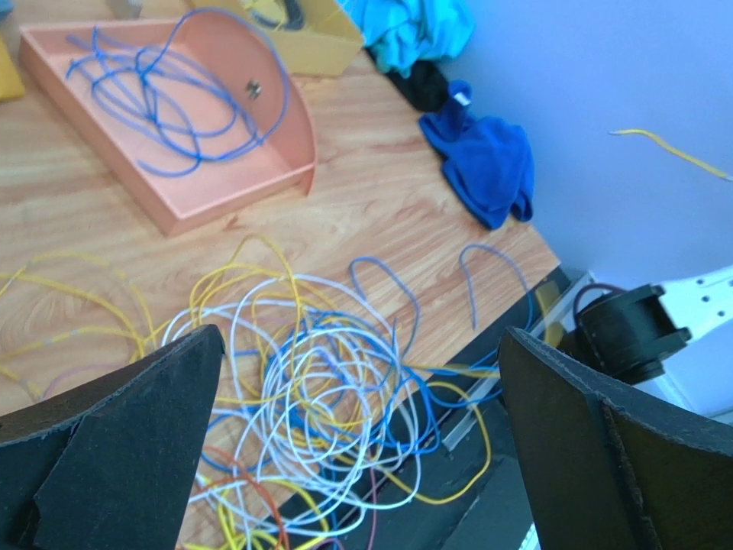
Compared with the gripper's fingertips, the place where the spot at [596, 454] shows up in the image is lower.
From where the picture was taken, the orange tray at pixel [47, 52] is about 38.5 cm away.
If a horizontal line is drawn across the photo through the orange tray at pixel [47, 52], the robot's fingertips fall below it.
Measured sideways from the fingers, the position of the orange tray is 24.9 cm left.
